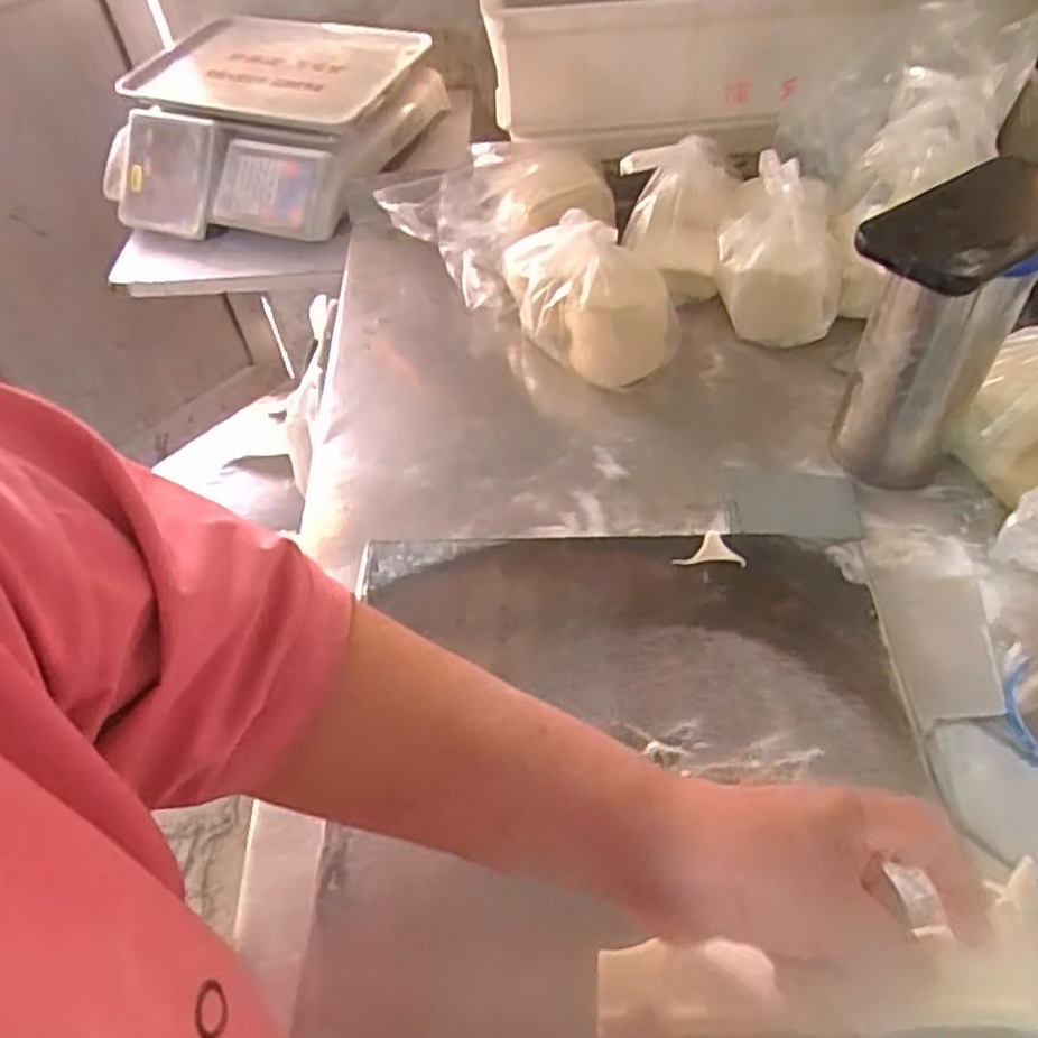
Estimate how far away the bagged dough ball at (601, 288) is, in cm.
75.3
